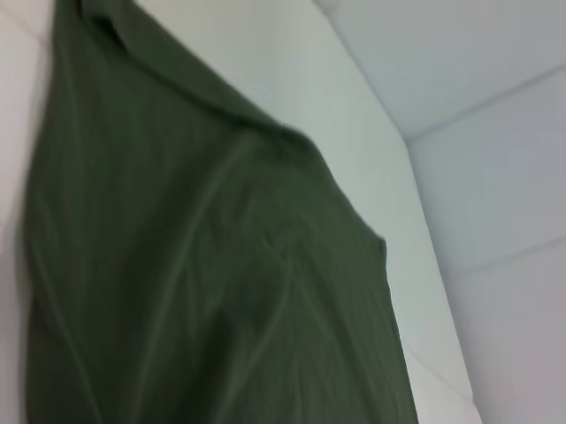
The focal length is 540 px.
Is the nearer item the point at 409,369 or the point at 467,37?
the point at 409,369

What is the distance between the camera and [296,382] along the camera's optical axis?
1.266 ft

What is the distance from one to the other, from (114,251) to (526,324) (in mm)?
805

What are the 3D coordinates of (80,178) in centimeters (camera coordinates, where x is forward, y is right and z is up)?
(28.0, -10.2, 1.9)

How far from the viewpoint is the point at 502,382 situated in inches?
34.39

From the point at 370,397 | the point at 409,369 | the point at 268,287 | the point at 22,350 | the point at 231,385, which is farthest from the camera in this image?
the point at 409,369

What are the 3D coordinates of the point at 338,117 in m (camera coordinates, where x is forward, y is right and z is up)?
(0.760, 0.086, 0.139)

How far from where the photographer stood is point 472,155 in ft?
3.49

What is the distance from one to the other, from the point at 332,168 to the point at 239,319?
339mm

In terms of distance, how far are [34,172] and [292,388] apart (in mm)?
224

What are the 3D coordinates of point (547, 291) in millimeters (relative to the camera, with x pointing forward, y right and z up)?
(895, 445, -125)

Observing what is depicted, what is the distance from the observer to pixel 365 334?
52.5 cm

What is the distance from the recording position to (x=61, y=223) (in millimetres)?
257

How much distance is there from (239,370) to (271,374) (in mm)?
37

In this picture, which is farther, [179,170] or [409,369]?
[409,369]

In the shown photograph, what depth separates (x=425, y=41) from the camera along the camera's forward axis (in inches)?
38.14

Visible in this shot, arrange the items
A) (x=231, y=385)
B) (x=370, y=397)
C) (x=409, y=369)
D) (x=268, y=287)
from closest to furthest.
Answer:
(x=231, y=385) → (x=268, y=287) → (x=370, y=397) → (x=409, y=369)

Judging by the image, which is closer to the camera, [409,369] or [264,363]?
[264,363]

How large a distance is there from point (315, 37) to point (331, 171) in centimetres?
27.2

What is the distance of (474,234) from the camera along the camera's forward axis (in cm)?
100.2

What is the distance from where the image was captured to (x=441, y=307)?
0.90m

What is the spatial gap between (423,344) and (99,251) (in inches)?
21.83

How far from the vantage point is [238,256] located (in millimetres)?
376
